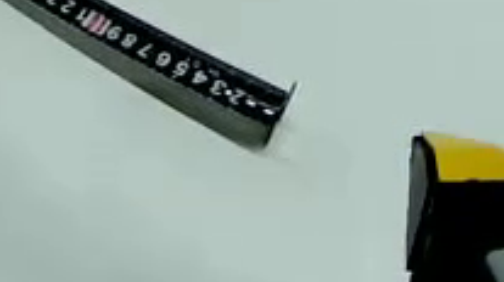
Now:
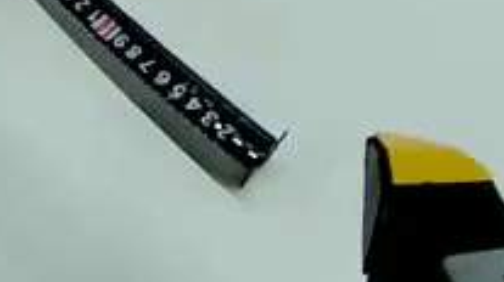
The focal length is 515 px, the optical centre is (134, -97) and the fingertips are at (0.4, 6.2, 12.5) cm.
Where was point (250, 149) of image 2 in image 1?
[265, 107]
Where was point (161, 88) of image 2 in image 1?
[165, 69]
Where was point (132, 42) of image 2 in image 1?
[126, 32]
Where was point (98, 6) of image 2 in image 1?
[84, 4]
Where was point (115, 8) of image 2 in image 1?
[102, 3]
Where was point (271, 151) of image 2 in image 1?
[285, 105]
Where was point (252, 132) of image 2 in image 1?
[262, 91]
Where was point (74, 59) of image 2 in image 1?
[68, 58]
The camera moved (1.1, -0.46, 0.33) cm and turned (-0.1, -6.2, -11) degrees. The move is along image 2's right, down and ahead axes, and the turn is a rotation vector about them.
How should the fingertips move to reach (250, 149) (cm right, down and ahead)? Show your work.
In image 1: (265, 107)
Lens distortion: too large to triangulate
Depth by eye ≈ 19.7 cm
Right of the camera ≈ 4.9 cm
Down from the camera ≈ 10.5 cm
Offset = (right, down, depth) - fingertips = (4.9, 10.5, 19.7) - (0.4, 6.2, 12.5) = (4.5, 4.3, 7.2) cm
If I closed now, would that point be between the fingertips? no
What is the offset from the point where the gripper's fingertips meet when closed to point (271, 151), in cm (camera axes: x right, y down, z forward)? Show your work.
In image 1: (285, 105)
Lens distortion: too large to triangulate
Depth by eye ≈ 19.6 cm
Right of the camera ≈ 5.8 cm
Down from the camera ≈ 10.6 cm
Offset = (right, down, depth) - fingertips = (5.8, 10.6, 19.6) - (0.4, 6.2, 12.5) = (5.4, 4.4, 7.1) cm
If I closed now, would that point be between the fingertips? no
